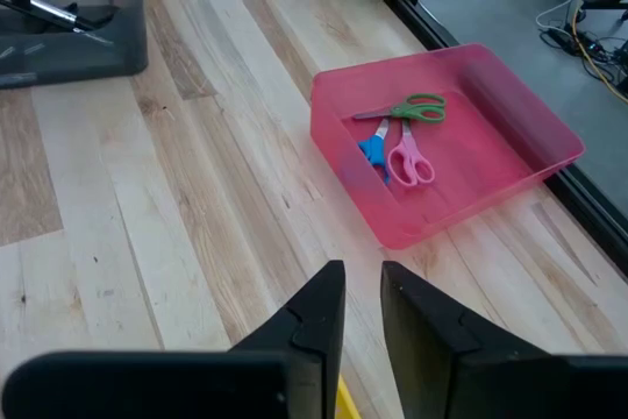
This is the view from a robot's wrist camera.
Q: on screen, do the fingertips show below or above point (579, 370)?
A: above
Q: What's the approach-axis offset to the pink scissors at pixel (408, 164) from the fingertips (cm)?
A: 30.7 cm
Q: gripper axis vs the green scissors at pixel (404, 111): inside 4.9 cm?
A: no
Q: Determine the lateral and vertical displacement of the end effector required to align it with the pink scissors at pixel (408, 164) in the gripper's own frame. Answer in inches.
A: 3.0 in to the right, 1.6 in down
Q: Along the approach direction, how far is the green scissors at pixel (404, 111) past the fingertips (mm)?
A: 372 mm
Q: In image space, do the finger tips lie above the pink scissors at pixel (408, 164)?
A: no
